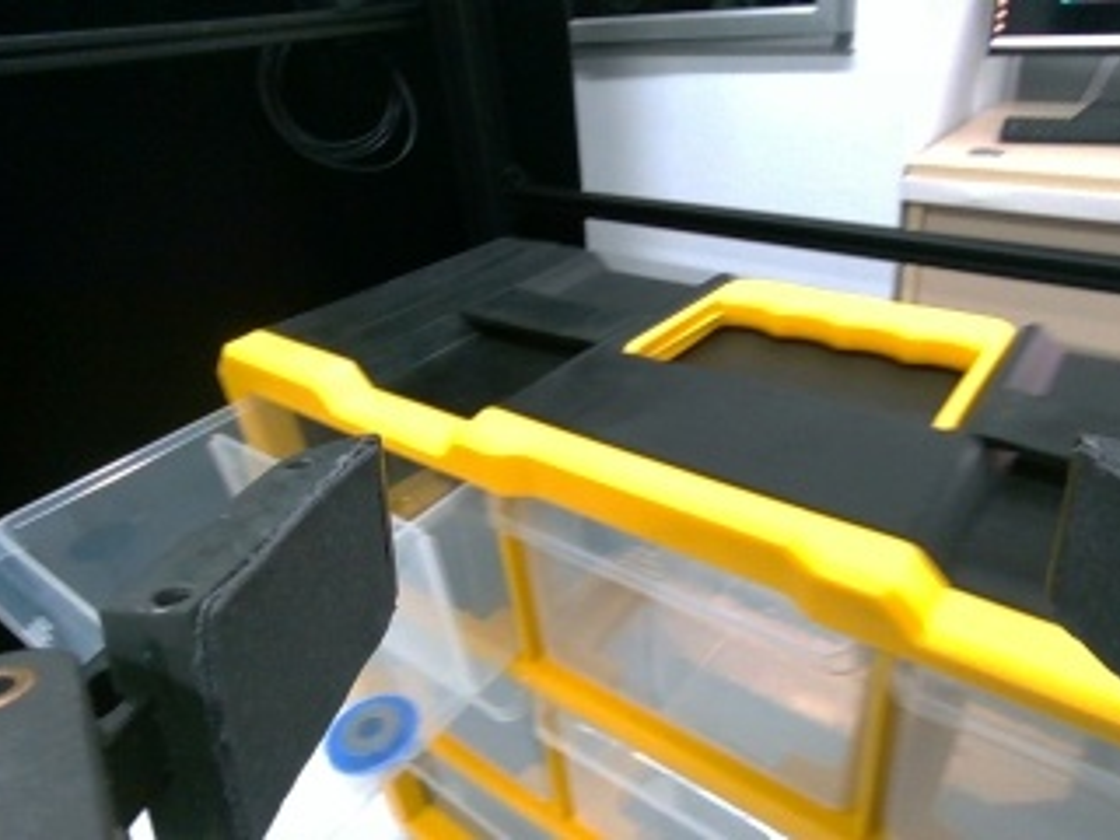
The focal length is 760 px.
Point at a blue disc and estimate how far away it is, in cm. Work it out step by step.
Position in the image: (372, 729)
Edges: (329, 757), (413, 715)
Size in the image = sqrt((413 - 329)^2 + (757 - 715)^2) = 94 px
Physical size: about 2.6 cm
Distance = focal length * physical size / size in the image = 760 * 2.6 / 94 = 21.0 cm
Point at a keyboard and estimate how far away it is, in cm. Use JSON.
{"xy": [1093, 131], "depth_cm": 129.3}
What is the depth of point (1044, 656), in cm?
14.1
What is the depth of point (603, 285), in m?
0.323
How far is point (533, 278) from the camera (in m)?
0.324
